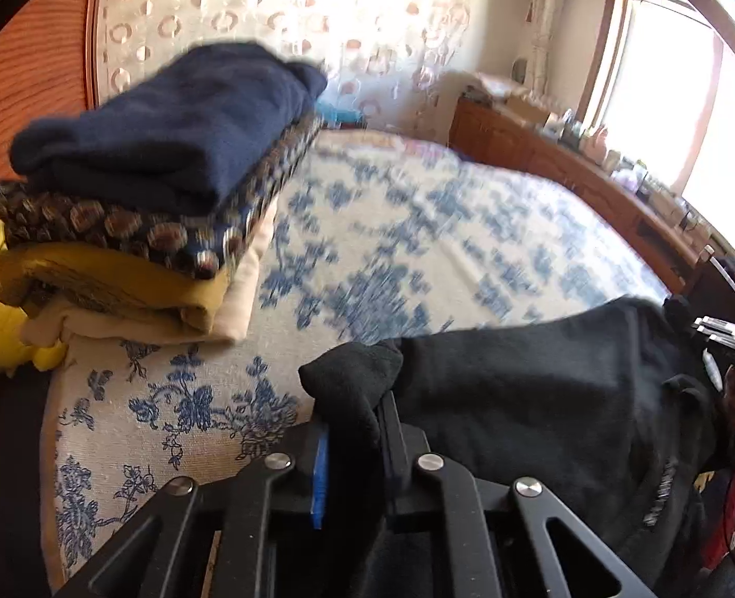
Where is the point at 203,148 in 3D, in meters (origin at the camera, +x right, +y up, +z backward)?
(-0.064, 0.062, -0.107)

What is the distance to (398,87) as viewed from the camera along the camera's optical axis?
173.9 centimetres

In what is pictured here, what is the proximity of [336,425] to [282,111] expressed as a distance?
7.95 inches

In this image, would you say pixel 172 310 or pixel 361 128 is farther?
pixel 361 128

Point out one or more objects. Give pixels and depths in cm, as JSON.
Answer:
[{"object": "unfolded black garment", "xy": [544, 389], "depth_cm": 13.8}]

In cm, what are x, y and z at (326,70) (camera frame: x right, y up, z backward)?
(-22.7, 139.0, -158.3)

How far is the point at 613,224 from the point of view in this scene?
43.17 inches

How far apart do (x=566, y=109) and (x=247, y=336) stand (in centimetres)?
218.0

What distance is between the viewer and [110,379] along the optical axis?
0.393ft

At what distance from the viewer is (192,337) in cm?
13.7

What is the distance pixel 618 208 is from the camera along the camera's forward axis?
105.5 cm

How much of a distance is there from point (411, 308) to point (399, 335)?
0.078 feet

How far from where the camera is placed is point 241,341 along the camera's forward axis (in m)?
0.153

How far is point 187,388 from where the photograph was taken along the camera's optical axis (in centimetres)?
12.8

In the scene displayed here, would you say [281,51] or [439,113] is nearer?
[281,51]

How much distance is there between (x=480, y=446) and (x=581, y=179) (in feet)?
5.283

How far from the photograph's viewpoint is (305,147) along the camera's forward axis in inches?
9.32

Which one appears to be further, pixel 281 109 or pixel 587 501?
pixel 281 109
